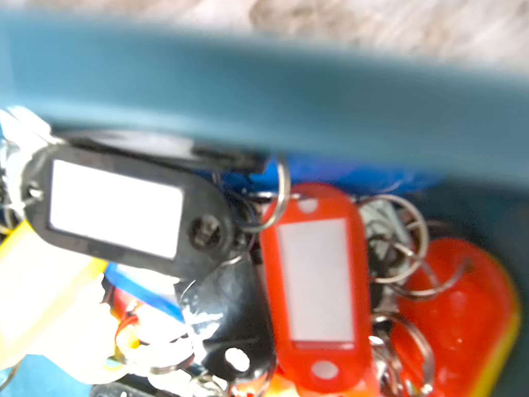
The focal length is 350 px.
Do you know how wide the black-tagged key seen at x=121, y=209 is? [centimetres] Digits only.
2.2
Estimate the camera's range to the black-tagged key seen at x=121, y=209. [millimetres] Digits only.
73
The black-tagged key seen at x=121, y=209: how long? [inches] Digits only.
1.9
